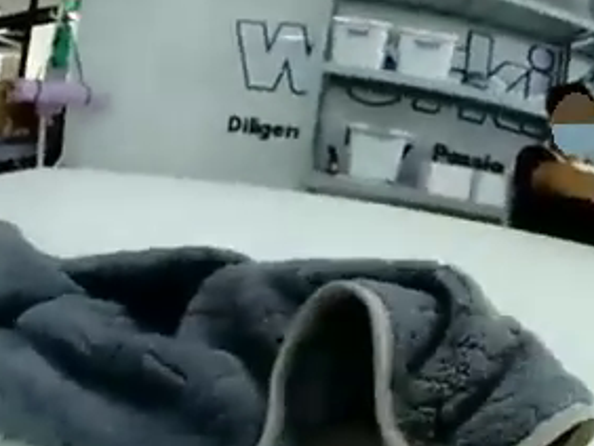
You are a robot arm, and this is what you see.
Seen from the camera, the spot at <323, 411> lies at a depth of 20cm.
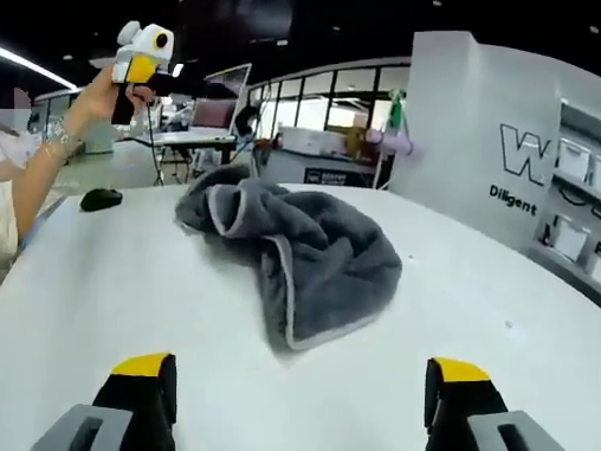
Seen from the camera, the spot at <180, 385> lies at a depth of 13cm.
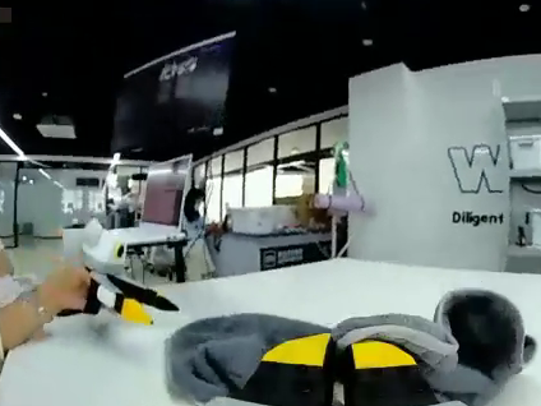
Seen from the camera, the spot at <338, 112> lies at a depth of 386cm.
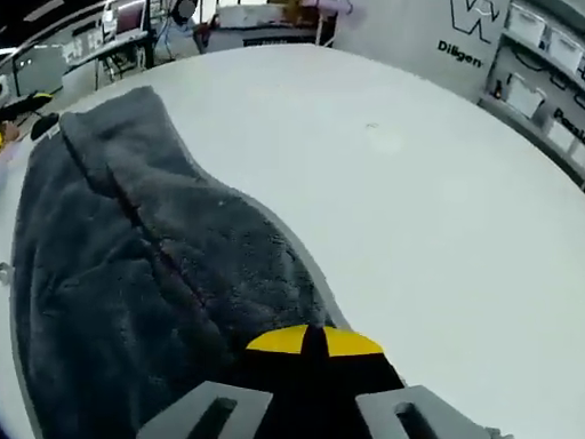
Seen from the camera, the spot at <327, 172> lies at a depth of 22cm.
